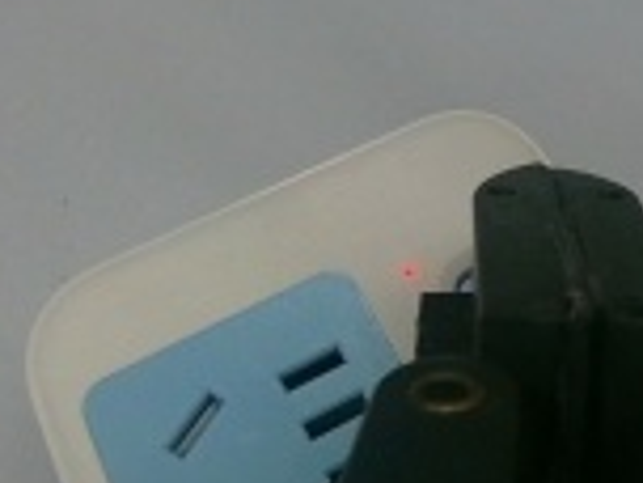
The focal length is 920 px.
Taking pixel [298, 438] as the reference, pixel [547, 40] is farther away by 58 millimetres.
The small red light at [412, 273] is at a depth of 113 millimetres.
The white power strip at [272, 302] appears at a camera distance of 113 millimetres.
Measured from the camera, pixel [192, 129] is 161 millimetres away.
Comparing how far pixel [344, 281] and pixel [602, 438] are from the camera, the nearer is pixel [602, 438].
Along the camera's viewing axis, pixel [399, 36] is 166 millimetres out.
